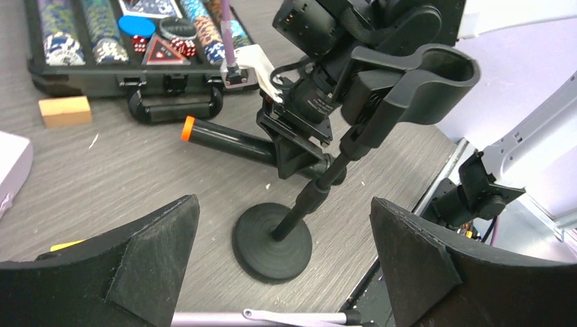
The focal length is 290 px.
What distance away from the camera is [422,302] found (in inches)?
3.58

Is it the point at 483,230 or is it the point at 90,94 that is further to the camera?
the point at 483,230

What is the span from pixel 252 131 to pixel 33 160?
0.950 feet

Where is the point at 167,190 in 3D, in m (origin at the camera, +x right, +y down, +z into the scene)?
(-0.158, 0.034, 0.382)

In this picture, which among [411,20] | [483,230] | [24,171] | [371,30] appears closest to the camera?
[411,20]

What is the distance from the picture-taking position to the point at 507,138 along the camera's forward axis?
0.42 meters

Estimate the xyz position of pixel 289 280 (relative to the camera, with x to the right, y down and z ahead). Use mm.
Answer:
(1, 147, 373)

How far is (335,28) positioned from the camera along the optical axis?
27.6 centimetres

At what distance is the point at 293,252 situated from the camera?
38.2cm

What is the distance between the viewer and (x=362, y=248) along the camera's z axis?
1.483 feet

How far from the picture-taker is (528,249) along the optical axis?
24.08 inches

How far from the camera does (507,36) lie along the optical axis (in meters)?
0.62

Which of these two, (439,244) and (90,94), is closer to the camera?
(439,244)

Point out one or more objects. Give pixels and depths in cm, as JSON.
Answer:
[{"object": "black stand", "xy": [271, 242], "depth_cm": 37.8}, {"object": "small tan block", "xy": [65, 110], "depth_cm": 36.4}]

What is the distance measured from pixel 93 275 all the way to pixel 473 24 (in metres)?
0.32

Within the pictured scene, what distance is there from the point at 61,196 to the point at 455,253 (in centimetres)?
39.5

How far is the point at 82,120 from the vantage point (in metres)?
0.39

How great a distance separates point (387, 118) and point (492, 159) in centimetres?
37.2
